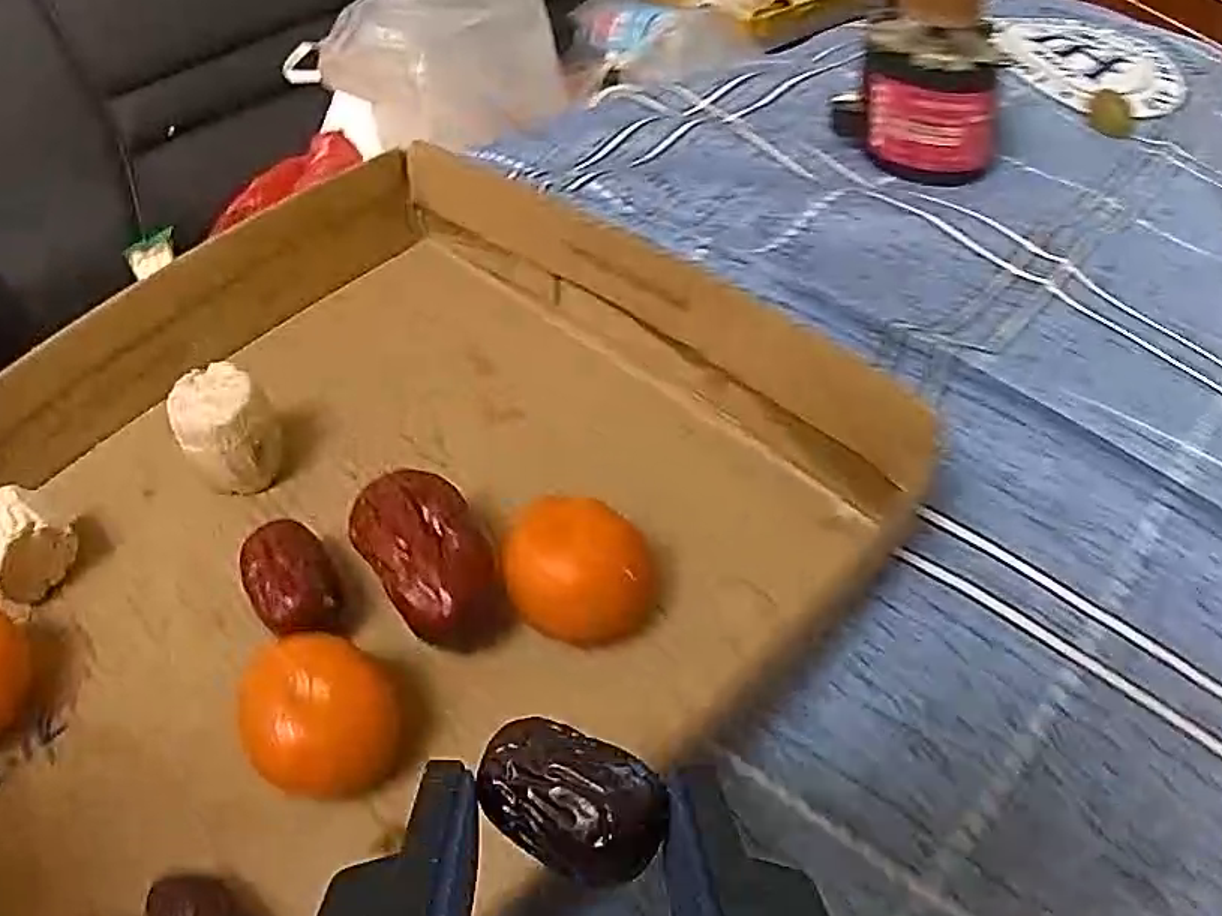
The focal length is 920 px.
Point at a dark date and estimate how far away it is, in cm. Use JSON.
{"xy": [569, 796], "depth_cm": 11.4}
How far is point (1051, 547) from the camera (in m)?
0.210
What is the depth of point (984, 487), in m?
0.224
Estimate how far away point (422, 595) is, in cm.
19.1
